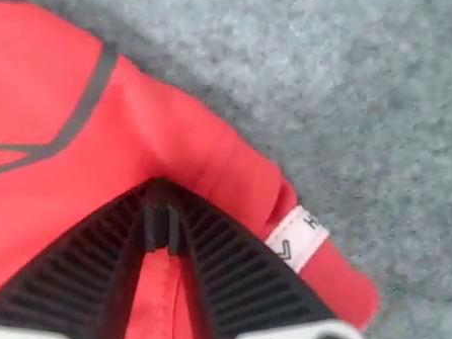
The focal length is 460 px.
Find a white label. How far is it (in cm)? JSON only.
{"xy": [299, 237], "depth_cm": 11.1}
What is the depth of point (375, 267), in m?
0.136
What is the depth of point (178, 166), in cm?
11.1
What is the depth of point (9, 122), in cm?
10.3
